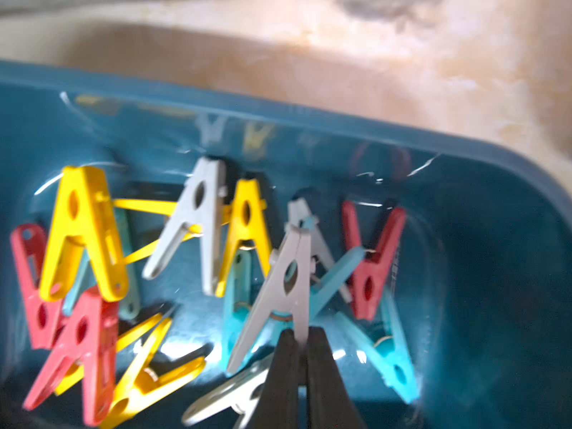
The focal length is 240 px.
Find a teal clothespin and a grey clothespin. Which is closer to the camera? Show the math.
Teal clothespin: at (389, 356), depth ≈ 12.6 cm
Grey clothespin: at (284, 292), depth ≈ 9.7 cm
Depths: 9.7 < 12.6
Closer to the camera: grey clothespin
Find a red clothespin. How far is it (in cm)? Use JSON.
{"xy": [86, 343], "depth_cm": 10.5}
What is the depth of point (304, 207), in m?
0.119
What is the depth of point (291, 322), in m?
0.104
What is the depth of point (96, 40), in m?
0.127
